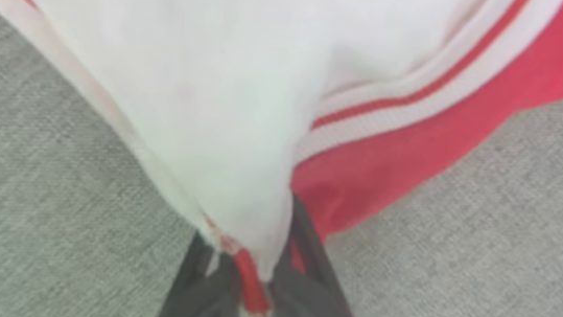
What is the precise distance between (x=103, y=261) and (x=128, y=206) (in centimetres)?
1.6

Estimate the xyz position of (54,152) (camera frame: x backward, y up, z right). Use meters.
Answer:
(-0.123, 0.002, -0.055)

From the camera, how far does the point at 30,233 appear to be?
0.13 meters

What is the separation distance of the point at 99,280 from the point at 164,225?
0.02 metres

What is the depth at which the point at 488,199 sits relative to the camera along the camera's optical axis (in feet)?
0.46

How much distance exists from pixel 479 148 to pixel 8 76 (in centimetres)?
11.9

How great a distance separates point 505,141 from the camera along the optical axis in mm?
135

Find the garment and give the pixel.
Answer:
[256,40]

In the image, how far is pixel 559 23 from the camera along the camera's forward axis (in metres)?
0.13

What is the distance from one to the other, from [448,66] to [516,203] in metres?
0.05

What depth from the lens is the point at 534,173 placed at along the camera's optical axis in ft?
0.46

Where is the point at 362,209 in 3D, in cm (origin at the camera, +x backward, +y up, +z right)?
(-13.3, -1.3, 2.1)

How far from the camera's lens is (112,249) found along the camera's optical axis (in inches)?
5.08

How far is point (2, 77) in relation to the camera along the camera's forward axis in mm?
119

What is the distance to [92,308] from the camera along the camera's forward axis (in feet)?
0.43

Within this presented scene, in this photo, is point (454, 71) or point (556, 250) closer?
point (454, 71)
